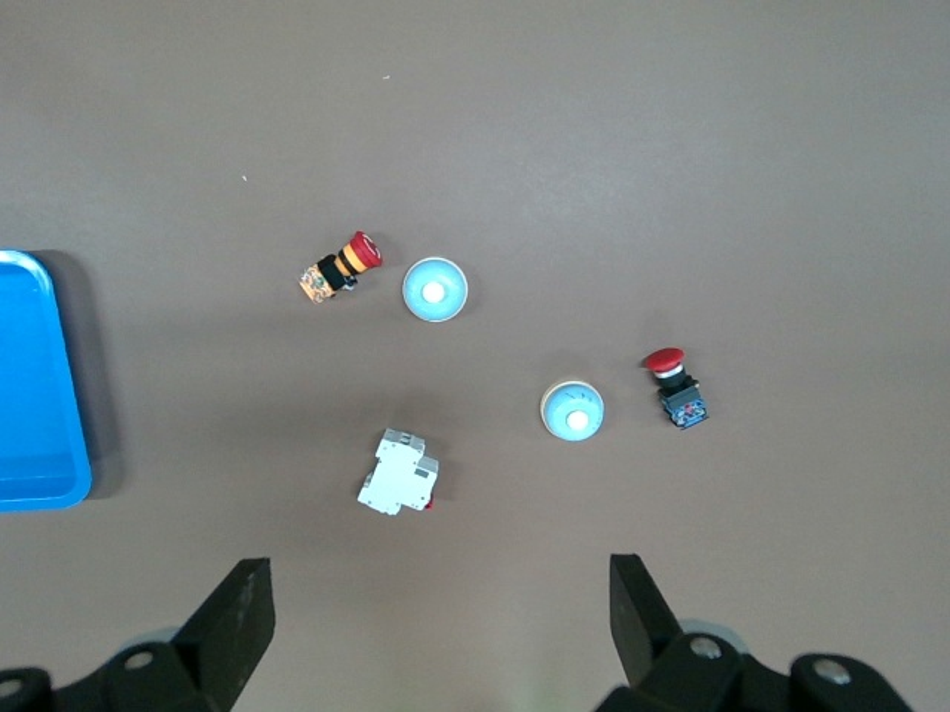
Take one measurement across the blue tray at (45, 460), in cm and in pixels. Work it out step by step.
True size: about 24.2 cm
Edge pixels: (46, 272), (46, 508)
Size in pixels = 508 - 272 = 236 px
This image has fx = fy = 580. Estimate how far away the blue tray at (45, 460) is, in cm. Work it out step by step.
Depth = focal length * true size / size in pixels = 580 * 24.2 / 236 = 59.5 cm
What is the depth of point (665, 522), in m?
0.633
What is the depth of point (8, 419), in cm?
59.5
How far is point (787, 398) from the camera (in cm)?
60.6
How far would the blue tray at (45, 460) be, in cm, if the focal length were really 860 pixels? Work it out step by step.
Depth = focal length * true size / size in pixels = 860 * 24.2 / 236 = 88.2 cm
